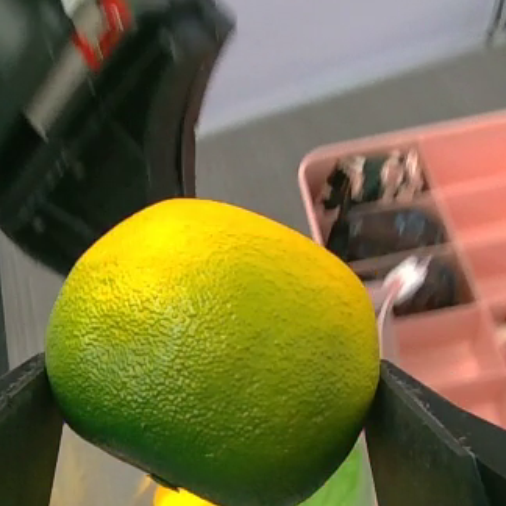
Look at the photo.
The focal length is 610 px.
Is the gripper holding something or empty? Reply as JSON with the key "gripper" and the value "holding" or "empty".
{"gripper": "holding"}
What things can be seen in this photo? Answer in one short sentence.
A green and yellow citrus fruit between two dark gripper fingers, a pink divided tray with small items in it, a black object with red markings, and a grey surface.
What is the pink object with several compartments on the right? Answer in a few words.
A divided organizer tray
